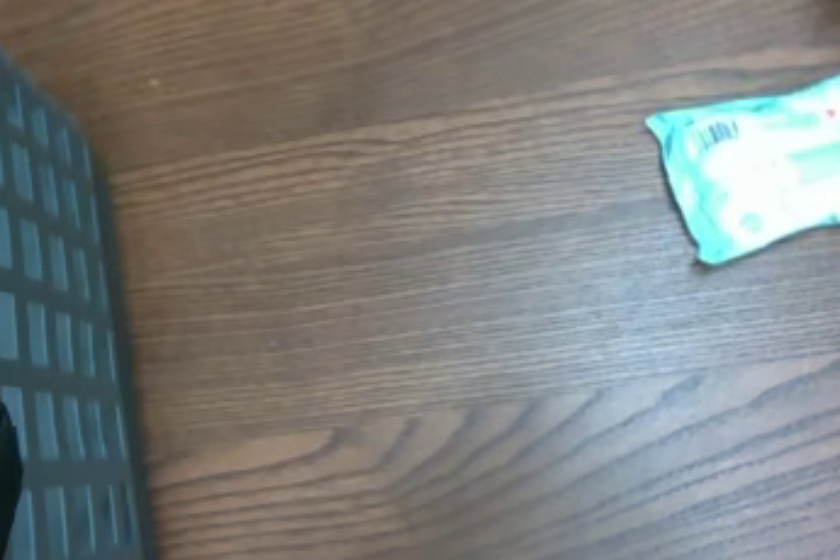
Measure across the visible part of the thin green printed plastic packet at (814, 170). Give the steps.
Actual size ≈ 7.1 cm
Edges: (791, 92), (830, 223)
Apparent size = √((830 − 791)² + (223 − 92)²) = 137 px
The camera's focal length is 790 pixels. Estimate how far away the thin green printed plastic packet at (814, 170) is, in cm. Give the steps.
Distance = focal length × actual size / apparent size = 790 × 7.1 / 137 = 40.9 cm
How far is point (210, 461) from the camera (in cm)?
40.8
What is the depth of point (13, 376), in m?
0.29
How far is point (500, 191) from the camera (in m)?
0.43
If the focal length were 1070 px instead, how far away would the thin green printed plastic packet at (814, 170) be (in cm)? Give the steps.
Distance = focal length × actual size / apparent size = 1070 × 7.1 / 137 = 55.5 cm
